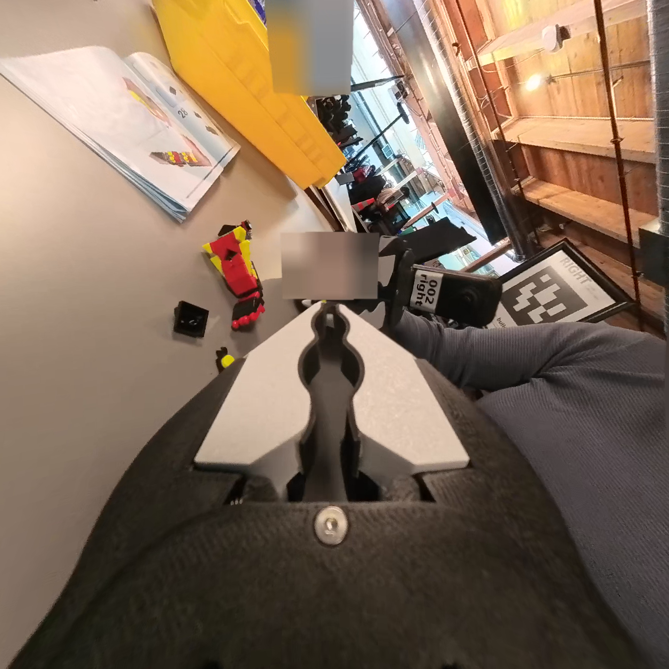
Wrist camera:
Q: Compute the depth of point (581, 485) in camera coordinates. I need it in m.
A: 0.25
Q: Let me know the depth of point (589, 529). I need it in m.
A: 0.23
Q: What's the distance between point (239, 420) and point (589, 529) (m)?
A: 0.31
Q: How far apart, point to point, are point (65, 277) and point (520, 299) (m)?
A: 0.95
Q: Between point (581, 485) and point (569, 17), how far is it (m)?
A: 4.72
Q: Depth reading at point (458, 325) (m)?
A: 0.86
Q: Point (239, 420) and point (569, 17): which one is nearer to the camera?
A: point (239, 420)
